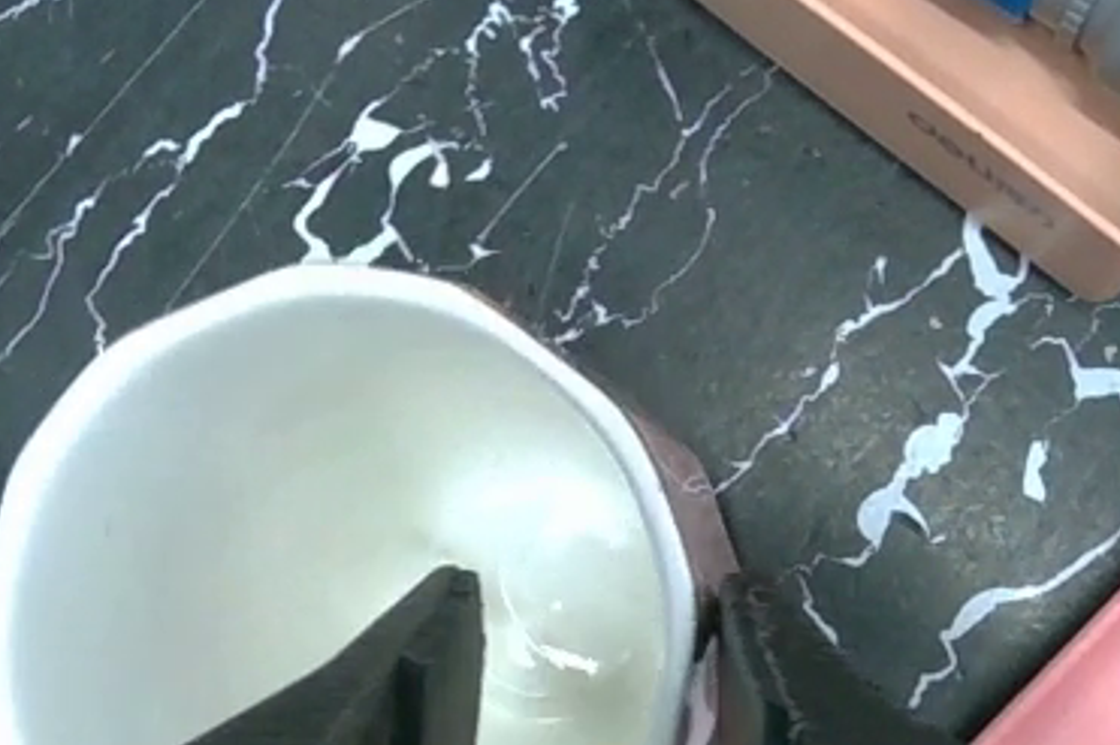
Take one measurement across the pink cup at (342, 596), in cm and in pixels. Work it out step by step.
True span ~ 7.9 cm
Opposite edges: (15, 468), (678, 728)
Span in pixels = sqrt((678 - 15)**2 + (728 - 468)**2) = 712 px
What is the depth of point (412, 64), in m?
0.27
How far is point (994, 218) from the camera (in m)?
0.24
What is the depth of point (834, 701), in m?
0.10
